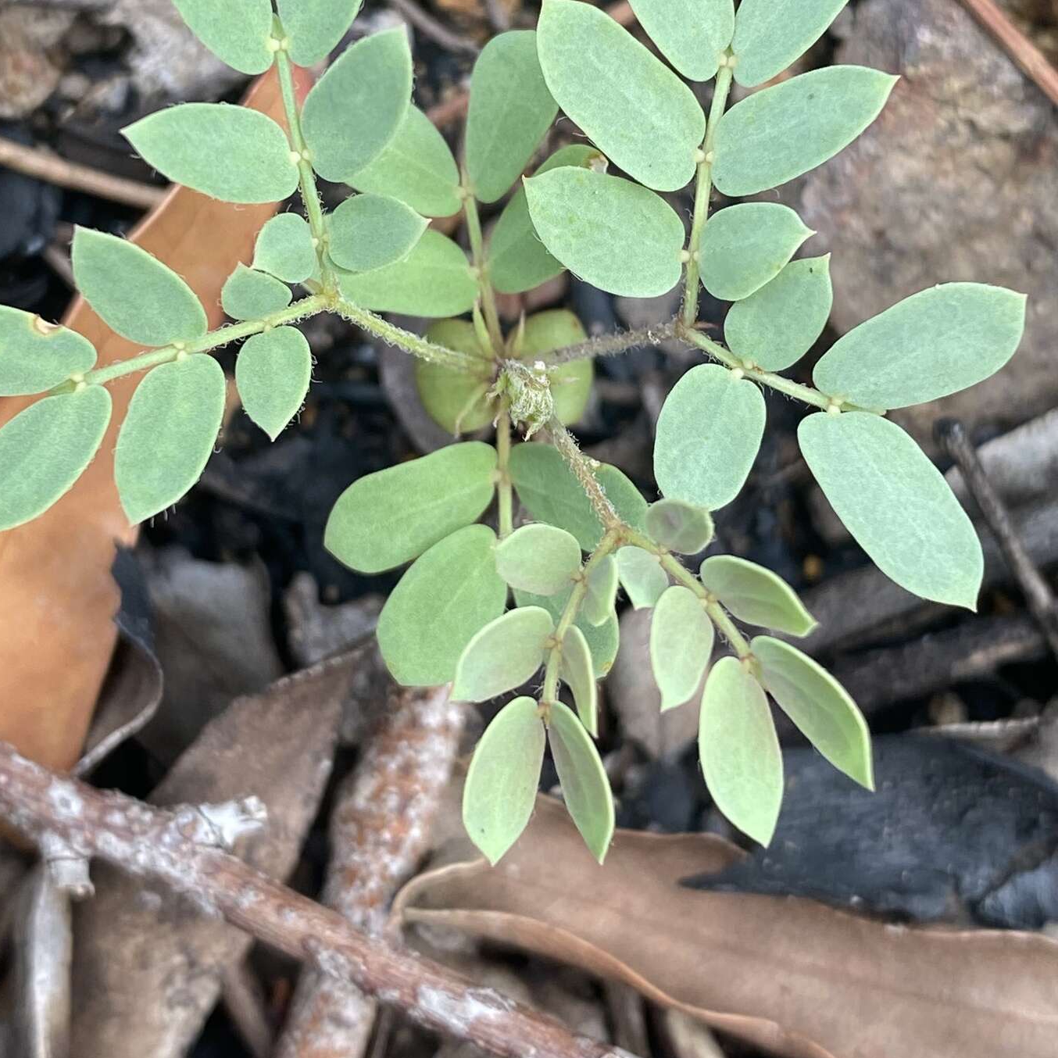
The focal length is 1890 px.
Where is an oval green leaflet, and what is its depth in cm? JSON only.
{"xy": [923, 346], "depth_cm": 12.3}
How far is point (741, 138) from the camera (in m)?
0.129
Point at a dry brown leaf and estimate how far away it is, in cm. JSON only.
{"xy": [58, 560], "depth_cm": 15.4}
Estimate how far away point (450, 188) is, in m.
0.151
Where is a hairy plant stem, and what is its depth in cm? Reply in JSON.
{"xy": [705, 194], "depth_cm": 13.0}
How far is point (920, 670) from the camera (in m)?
0.162
